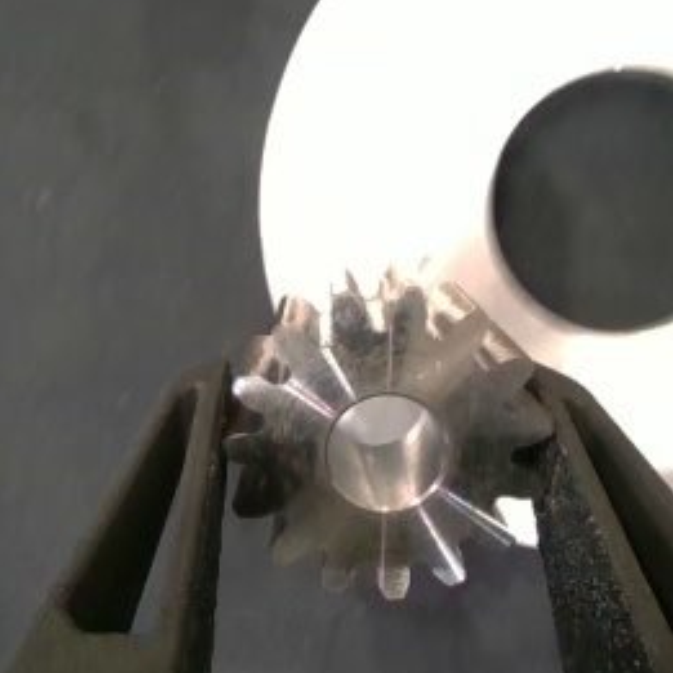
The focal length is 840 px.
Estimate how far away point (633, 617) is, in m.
0.080
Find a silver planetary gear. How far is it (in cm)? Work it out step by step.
Location: (393, 403)
Opposite edges: (236, 385), (530, 483)
Apparent size = √((530 − 236)² + (483 − 385)²) = 310 px
Actual size ≈ 4.0 cm
Distance from the camera = focal length × actual size / apparent size = 840 × 4.0 / 310 = 10.8 cm
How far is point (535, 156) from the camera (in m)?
0.162
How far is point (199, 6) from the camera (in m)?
0.164
